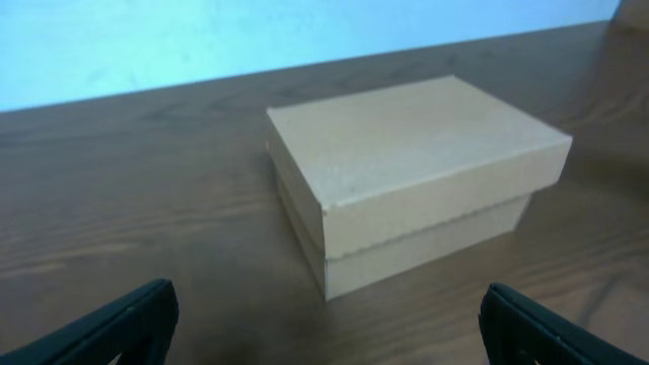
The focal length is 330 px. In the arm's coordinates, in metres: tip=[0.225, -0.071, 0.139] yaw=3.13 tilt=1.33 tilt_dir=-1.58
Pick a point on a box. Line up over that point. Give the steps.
Box: pixel (413, 162)
Going straight down, the gripper lands: below the image
Offset right in the image: about 0.060 m
Offset up in the image: about 0.129 m
Image right, in the arm's axes = (cos(yaw), sin(yaw)) = (cos(3.13), sin(3.13)) = (-1.000, 0.012)
Image up, in the arm's axes = (-sin(yaw), cos(yaw)) = (-0.012, -1.000)
Move = offset right * image right + offset up * image up = 0.060 * (-1.000, 0.012) + 0.129 * (-0.012, -1.000) = (-0.062, -0.128) m
New position = tip + move = (0.225, -0.071) + (-0.062, -0.128) = (0.163, -0.199) m
Length of the move = sqrt((-0.062)^2 + (-0.128)^2) = 0.142 m
Lined up before moving (within 0.02 m)? 0.142 >= 0.02, so no
